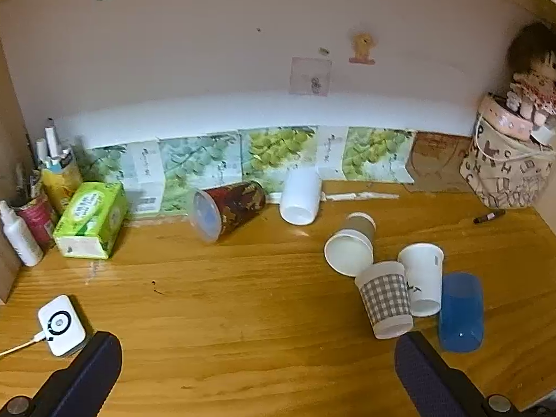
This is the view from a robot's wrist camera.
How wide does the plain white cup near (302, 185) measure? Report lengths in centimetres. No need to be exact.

6 cm

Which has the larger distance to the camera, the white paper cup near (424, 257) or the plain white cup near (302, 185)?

the plain white cup

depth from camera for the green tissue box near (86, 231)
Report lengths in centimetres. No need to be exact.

46 cm

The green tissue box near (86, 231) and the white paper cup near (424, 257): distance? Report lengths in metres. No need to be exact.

0.49 m

